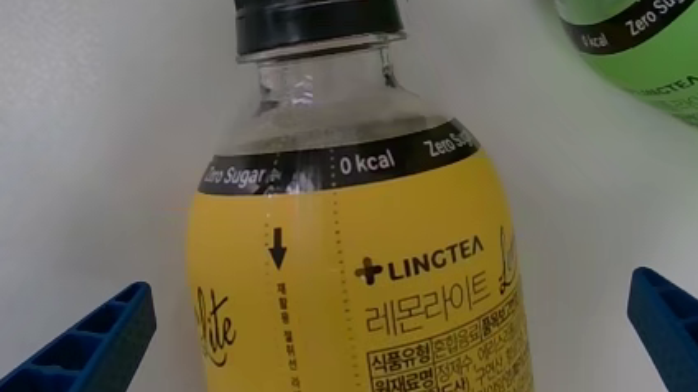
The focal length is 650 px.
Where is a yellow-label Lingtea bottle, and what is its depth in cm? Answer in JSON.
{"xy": [372, 369], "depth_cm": 9.9}
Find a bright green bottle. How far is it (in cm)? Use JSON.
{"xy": [690, 7], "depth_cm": 12.4}
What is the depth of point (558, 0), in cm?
15.2
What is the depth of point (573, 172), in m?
0.180
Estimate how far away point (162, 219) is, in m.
0.150
